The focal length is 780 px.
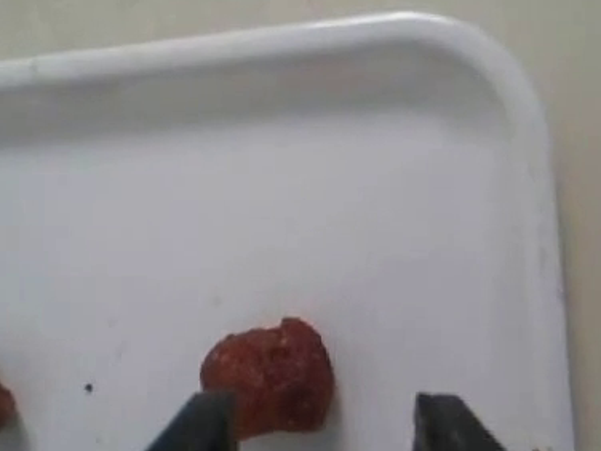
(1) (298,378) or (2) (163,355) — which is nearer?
(1) (298,378)

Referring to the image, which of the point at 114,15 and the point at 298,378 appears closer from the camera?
the point at 298,378

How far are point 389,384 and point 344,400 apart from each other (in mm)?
11

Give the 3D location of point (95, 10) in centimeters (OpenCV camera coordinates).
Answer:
(-5.0, -5.2, 19.5)

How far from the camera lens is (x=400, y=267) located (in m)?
0.179

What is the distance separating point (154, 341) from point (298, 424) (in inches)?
1.72

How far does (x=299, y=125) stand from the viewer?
0.600 feet

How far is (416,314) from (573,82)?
2.40 inches

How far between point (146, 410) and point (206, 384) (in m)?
0.028

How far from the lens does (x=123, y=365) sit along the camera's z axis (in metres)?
0.197

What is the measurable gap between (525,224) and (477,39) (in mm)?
41

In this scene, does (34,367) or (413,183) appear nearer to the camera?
(413,183)

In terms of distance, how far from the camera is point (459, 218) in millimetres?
175

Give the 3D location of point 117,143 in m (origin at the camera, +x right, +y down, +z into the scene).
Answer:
(-0.045, -0.020, 0.195)

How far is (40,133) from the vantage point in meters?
0.199

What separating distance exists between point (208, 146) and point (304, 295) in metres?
0.042

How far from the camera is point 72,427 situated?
20.1 centimetres

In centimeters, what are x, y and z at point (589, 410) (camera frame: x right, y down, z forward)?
(6.3, 4.1, 17.2)

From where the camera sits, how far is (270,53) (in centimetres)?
17.9

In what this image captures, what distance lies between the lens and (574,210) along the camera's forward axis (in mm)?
170

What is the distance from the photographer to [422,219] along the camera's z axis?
177mm
